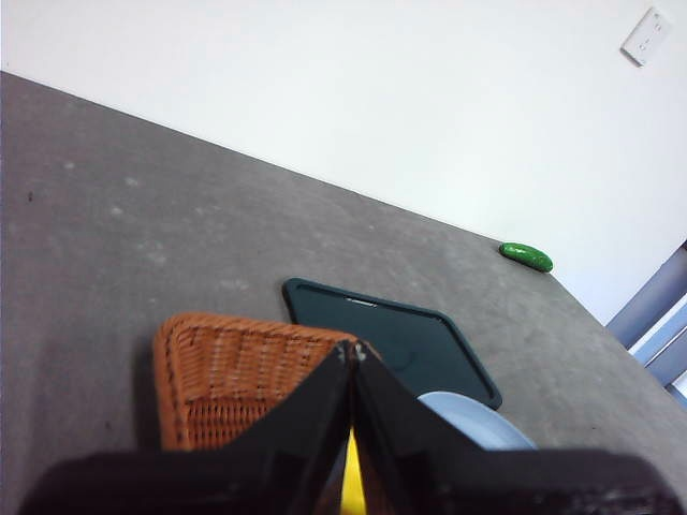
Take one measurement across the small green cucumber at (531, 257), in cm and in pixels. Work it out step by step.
True span ≈ 14.1 cm
Edges: (500, 244), (553, 267)
Span in the image = √((553 - 500)² + (267 - 244)²) = 58 px
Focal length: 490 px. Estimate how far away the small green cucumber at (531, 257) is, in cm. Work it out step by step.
Depth = focal length · true span / span in the image = 490 · 14.1 / 58 = 119.1 cm
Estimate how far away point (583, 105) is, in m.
0.973
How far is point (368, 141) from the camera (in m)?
0.877
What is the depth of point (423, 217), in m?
1.034
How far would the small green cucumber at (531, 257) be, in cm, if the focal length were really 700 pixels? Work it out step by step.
Depth = focal length · true span / span in the image = 700 · 14.1 / 58 = 170.2 cm
